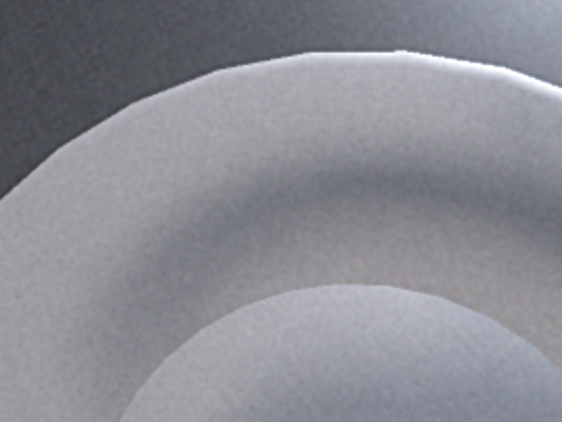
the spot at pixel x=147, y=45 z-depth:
20.9 centimeters
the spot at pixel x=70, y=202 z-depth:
19.3 centimeters
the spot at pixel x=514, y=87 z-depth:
16.4 centimeters
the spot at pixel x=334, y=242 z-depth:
18.7 centimeters
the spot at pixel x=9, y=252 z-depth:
19.6 centimeters
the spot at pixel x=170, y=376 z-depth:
20.0 centimeters
